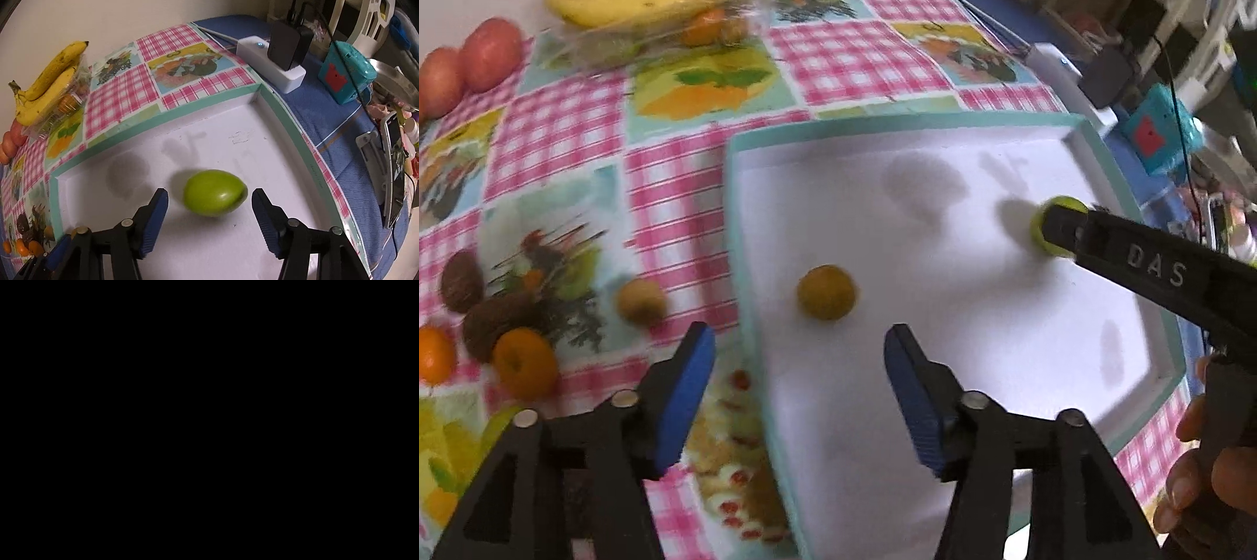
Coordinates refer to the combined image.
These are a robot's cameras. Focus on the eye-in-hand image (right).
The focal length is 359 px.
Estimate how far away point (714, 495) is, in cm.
13.2
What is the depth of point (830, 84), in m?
0.238
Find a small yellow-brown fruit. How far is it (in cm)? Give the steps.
Position in the image: (825, 299)
Edge pixels: (795, 293), (857, 293)
Span in the image = 857 − 795 = 62 px
Real span ≈ 2.8 cm
Distance from the camera = focal length × real span / span in the image = 359 × 2.8 / 62 = 16.2 cm
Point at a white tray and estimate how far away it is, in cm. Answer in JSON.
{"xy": [936, 126], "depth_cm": 20.7}
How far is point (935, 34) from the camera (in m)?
0.301
